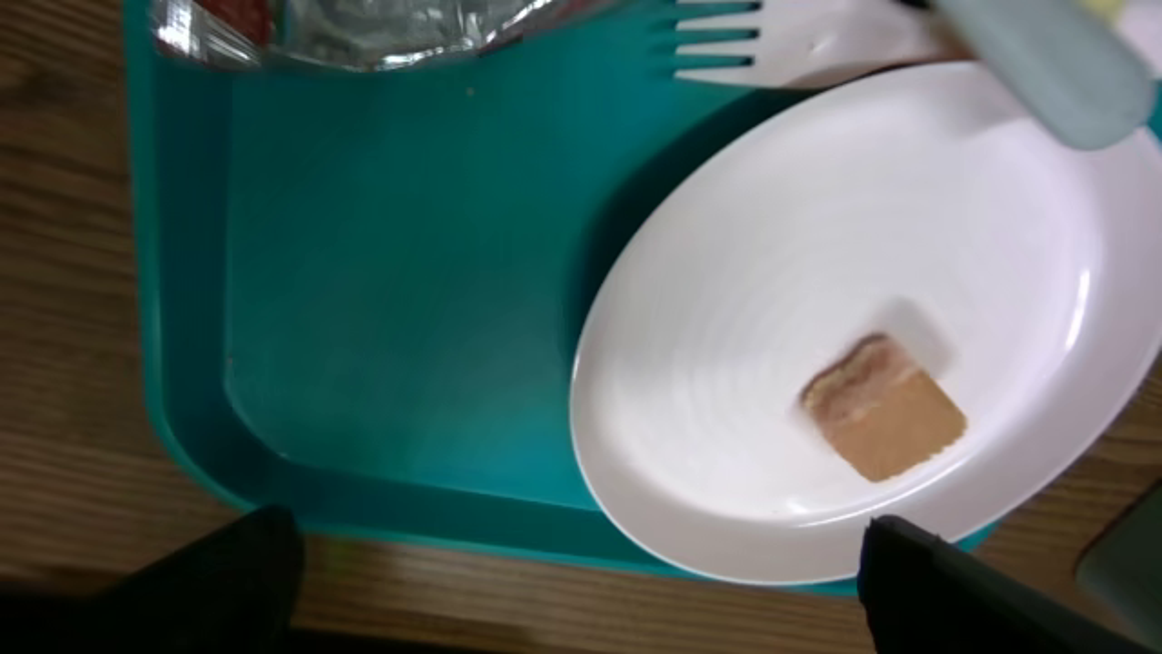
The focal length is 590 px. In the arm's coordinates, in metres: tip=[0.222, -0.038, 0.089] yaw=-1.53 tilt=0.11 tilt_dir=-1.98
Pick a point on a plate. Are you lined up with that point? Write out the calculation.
Plate: pixel (897, 215)
Spot straight below the gripper: (549, 289)
Error right in the image ≈ 0.102 m
Error up in the image ≈ 0.023 m
Image right, in the arm's axes = (cos(yaw), sin(yaw)) = (cos(-1.53), sin(-1.53)) = (0.041, -0.999)
Image up, in the arm's axes = (-sin(yaw), cos(yaw)) = (0.999, 0.041)
Move = error right * image right + error up * image up = 0.102 * (0.041, -0.999) + 0.023 * (0.999, 0.041) = (0.027, -0.101) m
Goal = tip + move = (0.222, -0.038) + (0.027, -0.101) = (0.249, -0.139) m
Length of the move = sqrt(0.027^2 + (-0.101)^2) = 0.105 m
Lined up (within 0.02 m)? 0.105 >= 0.02, so no
